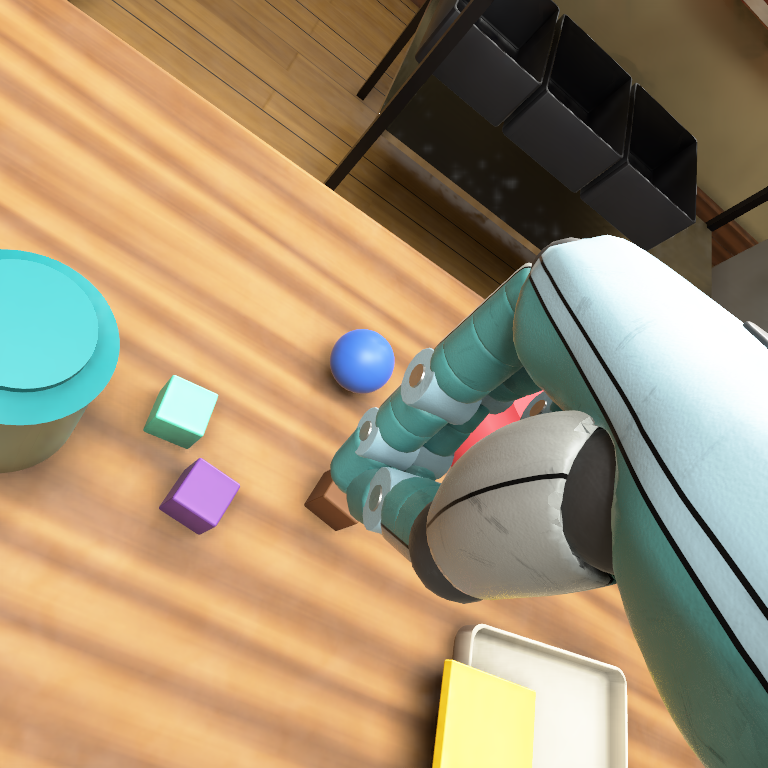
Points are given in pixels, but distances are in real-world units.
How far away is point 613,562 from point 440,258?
5.831ft

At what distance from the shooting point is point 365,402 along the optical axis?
25.09 inches

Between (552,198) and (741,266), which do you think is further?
(741,266)

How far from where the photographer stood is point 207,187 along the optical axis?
0.62 metres

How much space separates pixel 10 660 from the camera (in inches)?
16.43

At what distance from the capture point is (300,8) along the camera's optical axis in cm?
186.8

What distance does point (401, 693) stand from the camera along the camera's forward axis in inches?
21.79

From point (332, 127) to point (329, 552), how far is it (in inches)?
57.80

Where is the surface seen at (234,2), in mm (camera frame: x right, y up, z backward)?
(-391, 998, -1733)

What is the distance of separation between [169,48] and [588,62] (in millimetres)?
972

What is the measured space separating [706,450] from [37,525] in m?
0.47

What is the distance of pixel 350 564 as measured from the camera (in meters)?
0.57

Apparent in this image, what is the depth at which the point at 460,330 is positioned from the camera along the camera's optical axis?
0.16 meters

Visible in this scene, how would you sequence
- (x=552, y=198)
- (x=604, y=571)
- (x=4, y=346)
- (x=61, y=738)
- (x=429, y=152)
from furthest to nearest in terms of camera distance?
(x=552, y=198), (x=429, y=152), (x=61, y=738), (x=4, y=346), (x=604, y=571)

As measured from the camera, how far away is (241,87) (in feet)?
5.39

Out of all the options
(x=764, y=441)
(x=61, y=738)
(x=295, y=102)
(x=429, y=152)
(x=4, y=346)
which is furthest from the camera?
(x=295, y=102)

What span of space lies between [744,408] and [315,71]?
6.380ft

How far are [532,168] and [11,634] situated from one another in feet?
4.60

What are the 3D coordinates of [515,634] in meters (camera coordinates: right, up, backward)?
(0.120, -0.228, -0.604)

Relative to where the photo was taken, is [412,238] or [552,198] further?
[412,238]

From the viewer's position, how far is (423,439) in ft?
0.58

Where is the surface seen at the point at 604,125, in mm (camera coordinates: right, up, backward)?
(496, 581, -1490)
